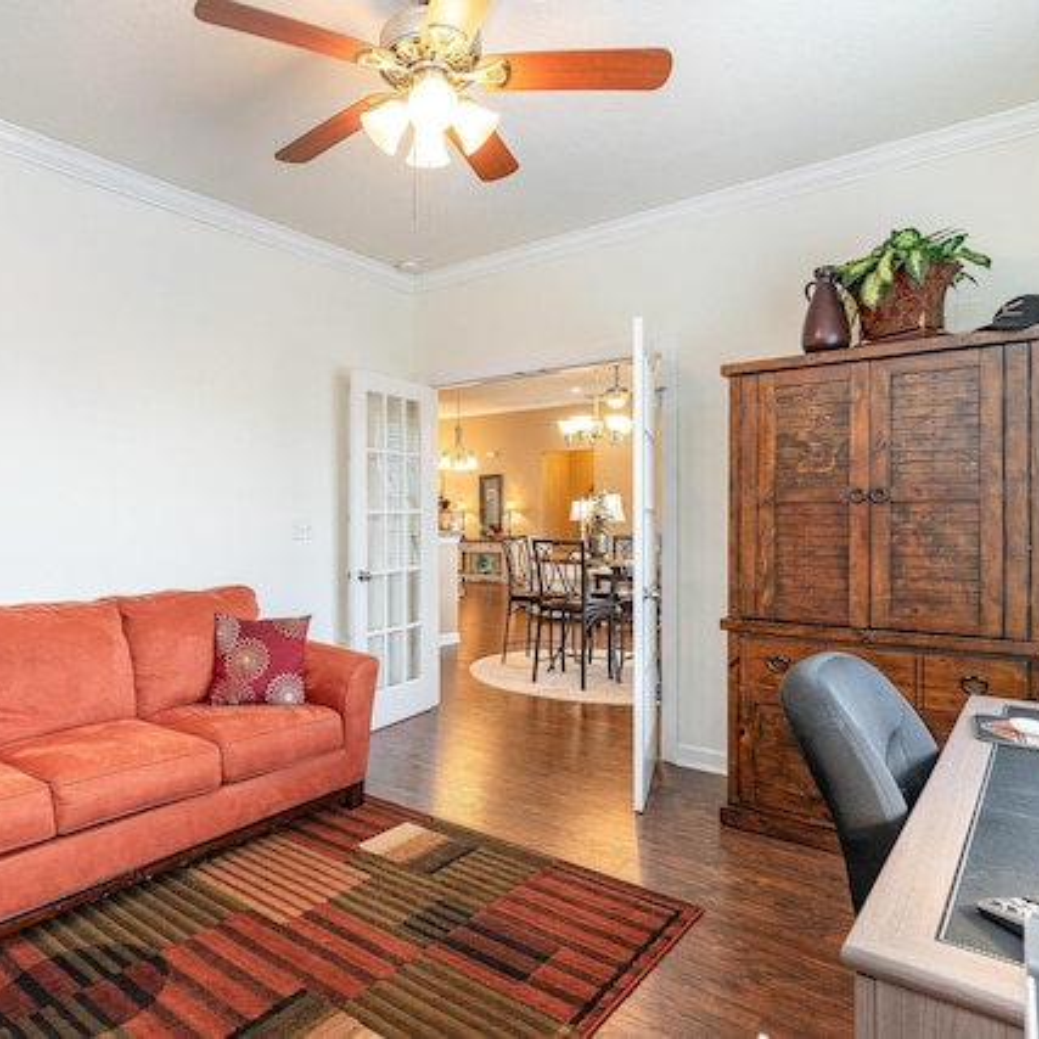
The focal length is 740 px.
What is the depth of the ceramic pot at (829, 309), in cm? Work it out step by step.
Opposite edges: (820, 266), (827, 351)
Real span ≈ 34.3 cm
Span in pixels = √((827 - 820)² + (351 - 266)²) = 85 px
Depth = focal length × real span / span in pixels = 740 × 34.3 / 85 = 298.6 cm
